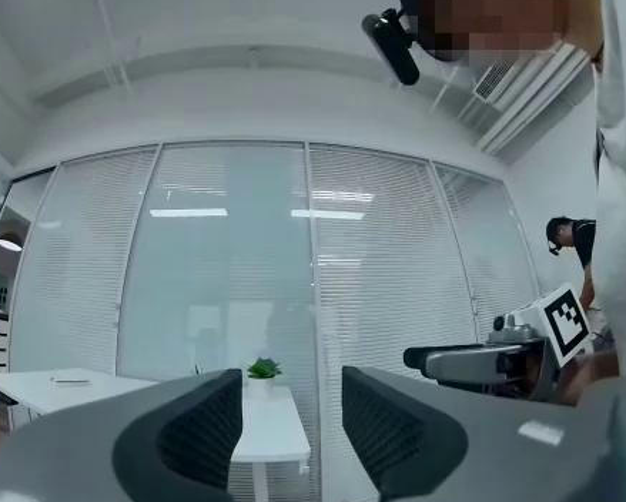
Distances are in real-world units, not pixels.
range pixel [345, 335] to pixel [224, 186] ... 1.144 m
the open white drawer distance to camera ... Open white drawer not found
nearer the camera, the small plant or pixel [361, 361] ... The small plant
